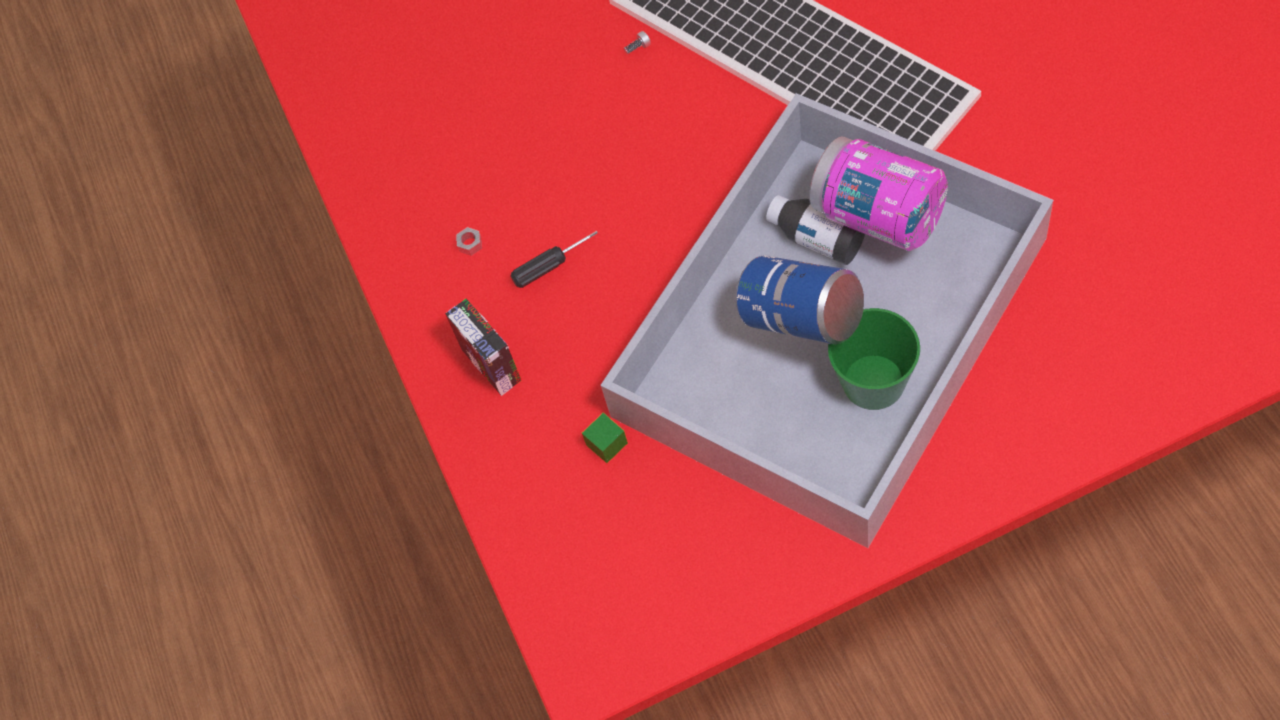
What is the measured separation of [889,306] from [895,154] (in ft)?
0.534

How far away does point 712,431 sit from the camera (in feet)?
5.610

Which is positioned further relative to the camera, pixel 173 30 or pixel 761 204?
pixel 173 30

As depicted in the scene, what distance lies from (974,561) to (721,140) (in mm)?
833

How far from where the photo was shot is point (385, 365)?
265.3 centimetres

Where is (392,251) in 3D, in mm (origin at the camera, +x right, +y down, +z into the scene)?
(-276, -121, 1863)

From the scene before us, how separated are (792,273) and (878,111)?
0.314m

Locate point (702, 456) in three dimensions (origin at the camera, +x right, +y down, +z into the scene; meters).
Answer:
(0.063, 0.097, 1.678)

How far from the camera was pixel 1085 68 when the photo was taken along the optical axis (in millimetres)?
1864

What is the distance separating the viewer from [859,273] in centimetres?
177.4

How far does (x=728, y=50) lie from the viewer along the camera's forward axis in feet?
6.279

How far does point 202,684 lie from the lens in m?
2.441

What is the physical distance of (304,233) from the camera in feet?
9.149

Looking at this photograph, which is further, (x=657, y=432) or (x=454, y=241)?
(x=454, y=241)

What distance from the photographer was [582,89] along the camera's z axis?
6.346 feet

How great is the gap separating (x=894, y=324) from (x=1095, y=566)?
2.813 feet

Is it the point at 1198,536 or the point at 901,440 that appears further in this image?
the point at 1198,536
